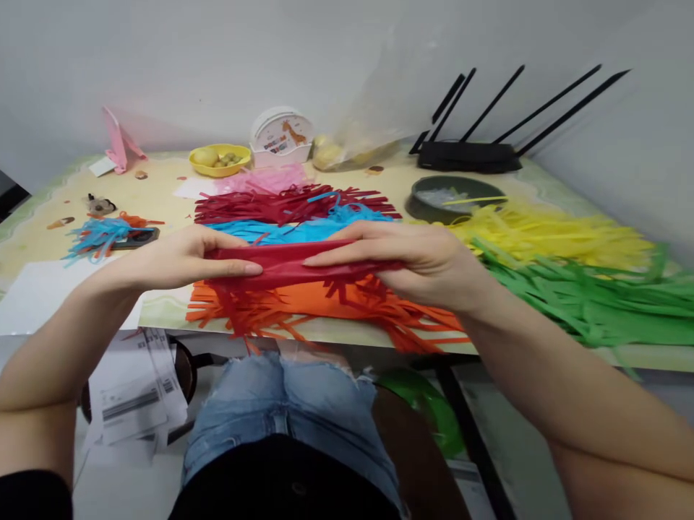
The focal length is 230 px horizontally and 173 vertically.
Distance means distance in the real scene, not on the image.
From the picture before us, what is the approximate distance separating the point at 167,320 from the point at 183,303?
47mm

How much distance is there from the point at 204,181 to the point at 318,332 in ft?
1.923

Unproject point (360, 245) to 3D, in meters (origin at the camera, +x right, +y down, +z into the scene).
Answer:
(0.008, -0.013, 0.184)

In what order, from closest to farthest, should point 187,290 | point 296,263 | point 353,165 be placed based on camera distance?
point 296,263 < point 187,290 < point 353,165

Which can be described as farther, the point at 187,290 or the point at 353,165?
the point at 353,165

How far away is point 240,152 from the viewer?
0.653 meters

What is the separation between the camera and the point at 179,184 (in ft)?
1.817

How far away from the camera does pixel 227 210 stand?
48.3 cm

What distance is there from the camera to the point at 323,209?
595 mm

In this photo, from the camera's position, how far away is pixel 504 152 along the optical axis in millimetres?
867

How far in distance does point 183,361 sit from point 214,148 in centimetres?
82.5

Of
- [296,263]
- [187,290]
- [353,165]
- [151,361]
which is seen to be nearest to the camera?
[296,263]

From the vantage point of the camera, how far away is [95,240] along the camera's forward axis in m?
0.326

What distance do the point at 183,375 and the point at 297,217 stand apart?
0.612 m

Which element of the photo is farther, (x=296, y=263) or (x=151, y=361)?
(x=151, y=361)

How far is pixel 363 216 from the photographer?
0.551m

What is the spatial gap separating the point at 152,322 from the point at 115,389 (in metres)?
0.382

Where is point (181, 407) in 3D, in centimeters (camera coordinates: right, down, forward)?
(-35.5, 47.7, 44.0)

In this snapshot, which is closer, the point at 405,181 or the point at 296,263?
the point at 296,263

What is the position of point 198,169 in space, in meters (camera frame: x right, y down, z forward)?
(-0.395, -0.364, 0.577)

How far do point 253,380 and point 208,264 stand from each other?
0.451 meters

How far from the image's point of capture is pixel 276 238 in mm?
473

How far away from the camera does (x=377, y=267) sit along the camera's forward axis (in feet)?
0.645
